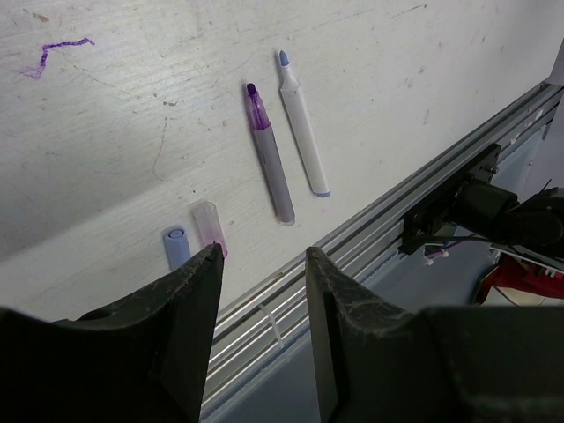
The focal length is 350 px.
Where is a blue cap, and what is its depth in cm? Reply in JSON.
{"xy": [177, 247], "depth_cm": 19.7}
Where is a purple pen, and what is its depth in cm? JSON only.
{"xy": [267, 147], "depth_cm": 20.5}
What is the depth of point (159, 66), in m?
0.156
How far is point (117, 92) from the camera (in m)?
0.150
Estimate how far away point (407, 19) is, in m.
0.247
